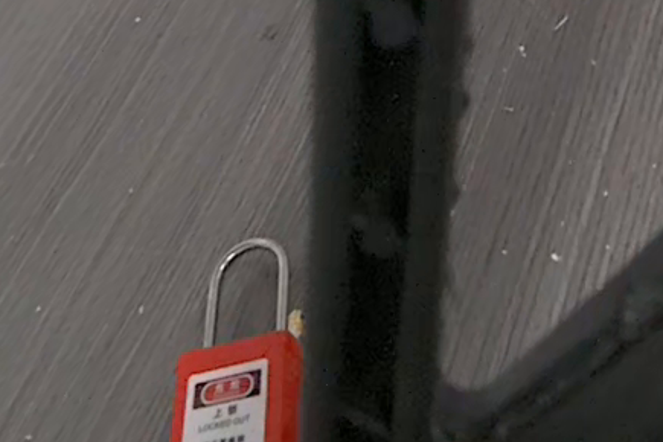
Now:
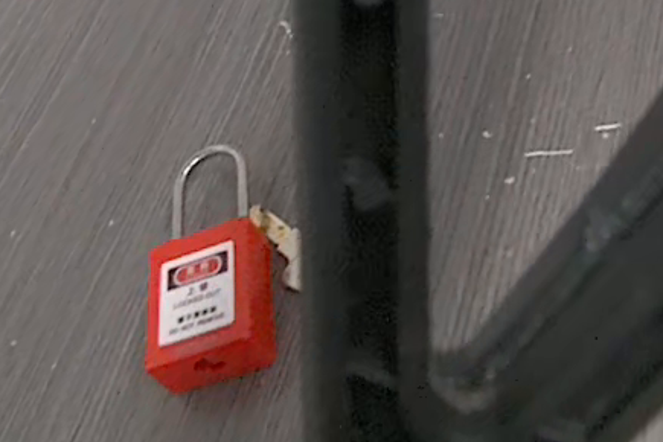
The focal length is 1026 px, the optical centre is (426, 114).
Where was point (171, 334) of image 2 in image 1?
out of view
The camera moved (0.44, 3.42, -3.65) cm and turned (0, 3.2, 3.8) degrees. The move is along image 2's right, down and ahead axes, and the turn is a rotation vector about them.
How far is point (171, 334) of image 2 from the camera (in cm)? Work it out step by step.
In image 1: out of view, so can't triangulate
Estimated depth ≈ 33.6 cm
